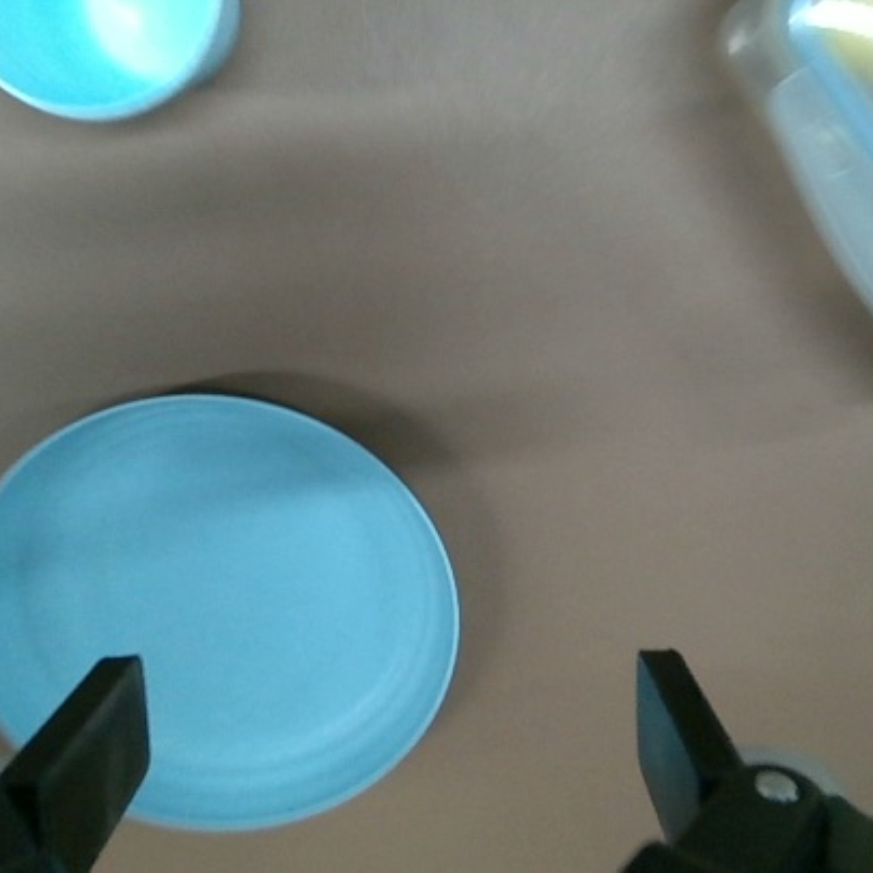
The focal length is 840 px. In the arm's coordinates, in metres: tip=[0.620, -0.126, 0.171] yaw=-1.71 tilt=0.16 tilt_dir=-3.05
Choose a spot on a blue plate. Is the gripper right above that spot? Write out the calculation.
Blue plate: at (208, 604)
Going straight down, the gripper lands at: (401, 387)
Error right in the picture ≈ -0.085 m
Error up in the picture ≈ -0.093 m
Picture right, in the arm's axes = (cos(yaw), sin(yaw)) = (cos(-1.71), sin(-1.71)) = (-0.139, -0.990)
Picture up, in the arm's axes = (-sin(yaw), cos(yaw)) = (0.990, -0.139)
Move = error right · picture right + error up · picture up = -0.085 · (-0.139, -0.990) + (-0.093) · (0.990, -0.139) = (-0.080, 0.097) m
Goal = tip + move = (0.620, -0.126) + (-0.080, 0.097) = (0.540, -0.029) m
Distance to move = √((-0.080)² + 0.097²) = 0.126 m
Lined up (within 0.02 m)? 0.126 ≥ 0.02, so no
